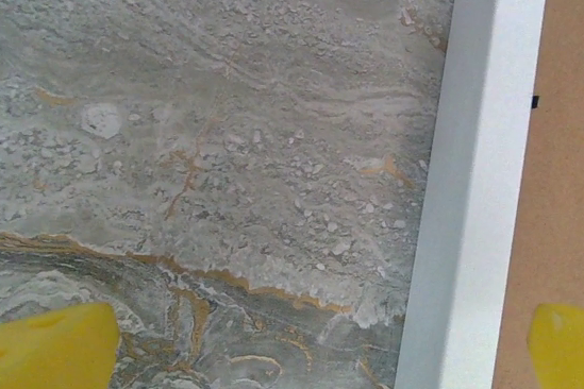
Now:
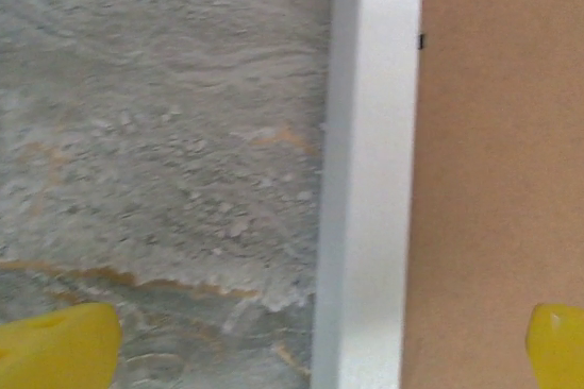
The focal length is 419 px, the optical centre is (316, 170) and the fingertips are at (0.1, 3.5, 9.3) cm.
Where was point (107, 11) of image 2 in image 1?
[254, 41]
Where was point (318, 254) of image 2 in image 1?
[410, 277]
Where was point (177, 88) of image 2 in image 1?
[303, 115]
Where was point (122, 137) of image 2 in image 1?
[252, 154]
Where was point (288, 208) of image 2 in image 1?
[385, 234]
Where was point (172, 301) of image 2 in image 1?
[277, 308]
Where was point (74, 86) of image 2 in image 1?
[218, 104]
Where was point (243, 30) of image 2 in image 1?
[363, 70]
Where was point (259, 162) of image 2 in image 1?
[364, 189]
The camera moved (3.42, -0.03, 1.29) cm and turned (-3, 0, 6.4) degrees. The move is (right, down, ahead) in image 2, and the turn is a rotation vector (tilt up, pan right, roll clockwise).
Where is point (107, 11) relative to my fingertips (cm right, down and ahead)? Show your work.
In image 1: (254, 41)
Lens distortion: small
With the camera's turn undone = (254, 41) rotated by (3, 0, -6.4) degrees = (237, 25)
Disparity in x = 237 - 107 = 130 px
Pixels from centre = 237 - 316 = -79 px
Depth = (focal length · move right - pixels from centre · move ahead) / disparity = (419 · 3.42 - (-79) · 1.29) / 130 = (1432.98 - (-101.91)) / 130 = 1534.89 / 130 = 11.8 cm
Right of the camera ≈ -6.0 cm
Down from the camera ≈ -4.6 cm
Offset = (right, down, depth) - fingertips = (-6.0, -4.6, 11.8) - (0.1, 3.5, 9.3) = (-6.1, -8.1, 2.5) cm
Would the fingertips close on that exact spot? no
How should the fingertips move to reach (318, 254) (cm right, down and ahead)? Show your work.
In image 1: (410, 277)
Lens distortion: small
With the camera's turn undone = (410, 277) rotated by (3, 0, -6.4) degrees = (419, 243)
Disparity in x = 419 - 318 = 101 px
Pixels from centre = 419 - 316 = 103 px
Depth = (focal length · move right - pixels from centre · move ahead) / disparity = (419 · 3.42 - 103 · 1.29) / 101 = (1432.98 - 132.87) / 101 = 1300.11 / 101 = 12.9 cm
Right of the camera = (x - centre x) · depth / focal length = (318 - 316) · 12.9 / 419 = 0.1 cm
Down from the camera = (y - centre y) · depth / focal length = (254 - 170) · 12.9 / 419 = 2.6 cm
Offset = (right, down, depth) - fingertips = (0.1, 2.6, 12.9) - (0.1, 3.5, 9.3) = (0.0, -0.9, 3.6) cm
Would the fingertips close on that exact spot? no
